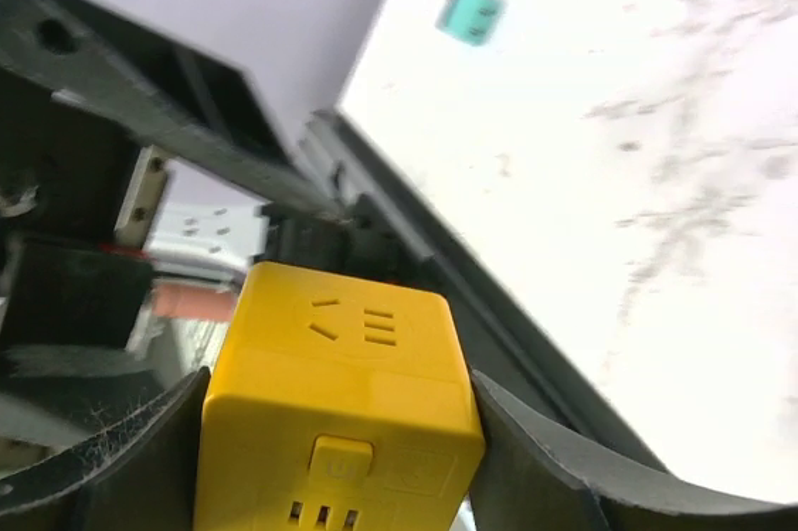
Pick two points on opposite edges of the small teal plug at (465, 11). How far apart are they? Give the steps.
Physical span ≈ 5.0 cm
Opposite edges: (446, 2), (494, 26)
Span in the image = √((494 - 446)² + (26 - 2)²) = 54 px
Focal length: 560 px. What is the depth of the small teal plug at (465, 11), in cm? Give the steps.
Distance = focal length × physical span / span in the image = 560 × 5.0 / 54 = 51.9 cm
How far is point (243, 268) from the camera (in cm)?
49.6
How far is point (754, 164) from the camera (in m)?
0.315
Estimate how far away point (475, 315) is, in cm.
48.3
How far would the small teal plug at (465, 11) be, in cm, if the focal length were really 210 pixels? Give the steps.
Distance = focal length × physical span / span in the image = 210 × 5.0 / 54 = 19.4 cm
